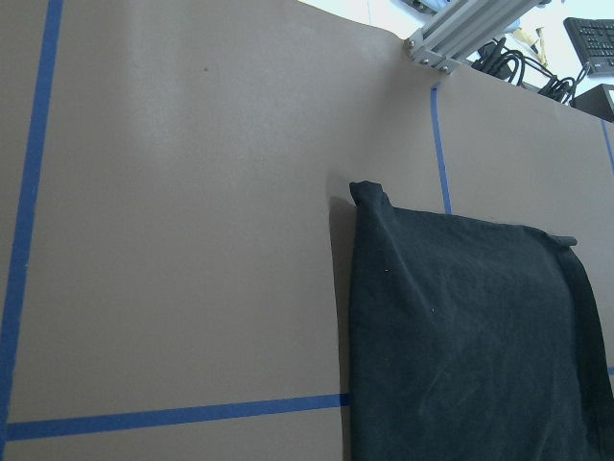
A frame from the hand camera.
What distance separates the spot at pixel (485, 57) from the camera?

Estimated at 73.7cm.

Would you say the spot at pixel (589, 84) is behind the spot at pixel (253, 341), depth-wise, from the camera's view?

yep

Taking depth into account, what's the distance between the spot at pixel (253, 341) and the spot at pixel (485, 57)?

63.6cm

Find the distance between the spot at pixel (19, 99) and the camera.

Close to 31.4cm.

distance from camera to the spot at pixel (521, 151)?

Its depth is about 60.4cm.

